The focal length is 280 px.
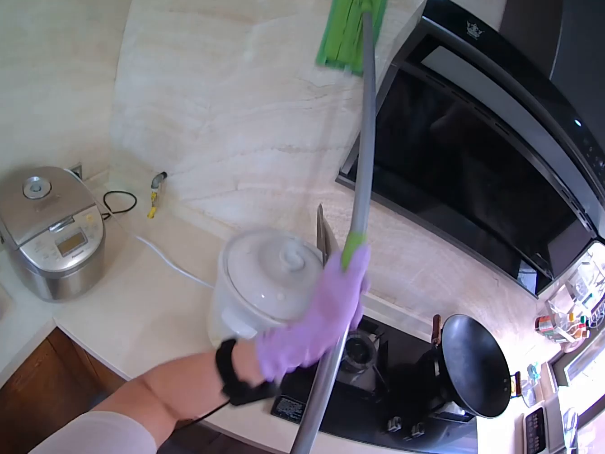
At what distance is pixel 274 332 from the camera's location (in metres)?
0.28

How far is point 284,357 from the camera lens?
26.8 centimetres

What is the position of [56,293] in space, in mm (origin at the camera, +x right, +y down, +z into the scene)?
(-606, 167, 475)

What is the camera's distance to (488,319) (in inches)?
35.46

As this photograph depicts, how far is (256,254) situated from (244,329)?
148mm

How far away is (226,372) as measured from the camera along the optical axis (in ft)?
0.89

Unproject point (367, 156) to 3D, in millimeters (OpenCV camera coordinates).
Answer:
(92, -97, 371)

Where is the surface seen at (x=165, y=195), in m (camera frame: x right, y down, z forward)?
(-0.497, -0.119, 0.926)

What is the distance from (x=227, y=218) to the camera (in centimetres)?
93.6

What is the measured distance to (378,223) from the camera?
830 mm

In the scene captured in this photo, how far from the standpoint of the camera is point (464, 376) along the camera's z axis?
73.6 cm

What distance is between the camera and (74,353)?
605 mm

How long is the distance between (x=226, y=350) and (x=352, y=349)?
54.1 centimetres

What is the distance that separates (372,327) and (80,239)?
2.838ft

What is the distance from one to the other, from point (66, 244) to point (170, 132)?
0.52m

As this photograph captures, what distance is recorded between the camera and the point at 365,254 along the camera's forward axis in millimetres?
319
